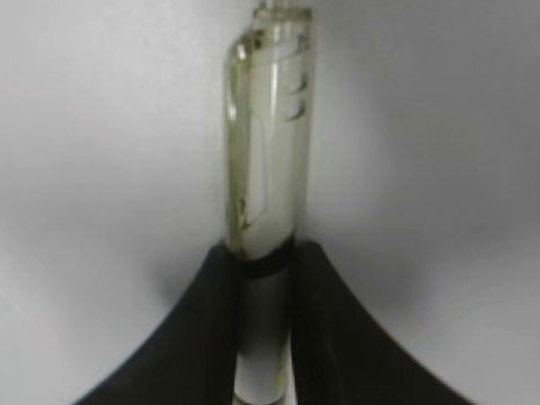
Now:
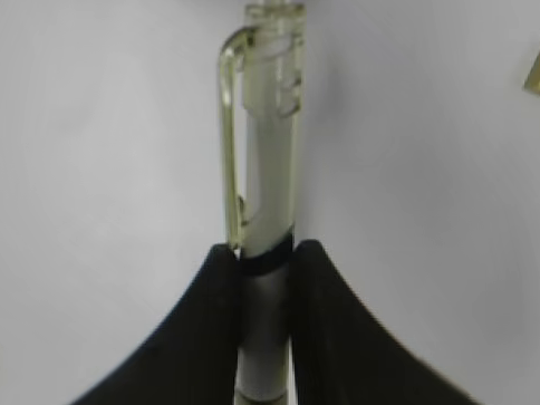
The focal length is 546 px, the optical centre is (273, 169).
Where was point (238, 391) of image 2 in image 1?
moved
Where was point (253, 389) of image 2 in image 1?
moved
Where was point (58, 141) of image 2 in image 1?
[34, 227]
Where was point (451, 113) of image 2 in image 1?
out of view
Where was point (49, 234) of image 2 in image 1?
hidden
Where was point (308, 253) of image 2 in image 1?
on the gripper
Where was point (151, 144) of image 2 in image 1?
[209, 167]
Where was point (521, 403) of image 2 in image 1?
out of view
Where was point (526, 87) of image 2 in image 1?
out of view
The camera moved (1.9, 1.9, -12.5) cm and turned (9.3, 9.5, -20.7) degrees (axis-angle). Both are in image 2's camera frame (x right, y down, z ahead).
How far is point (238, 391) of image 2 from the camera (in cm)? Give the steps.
Match in image 1: it moved, so can't triangulate
Estimated depth ≈ 12.3 cm
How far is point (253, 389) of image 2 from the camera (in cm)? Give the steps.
Match in image 1: it moved, so can't triangulate
Estimated depth ≈ 12.1 cm
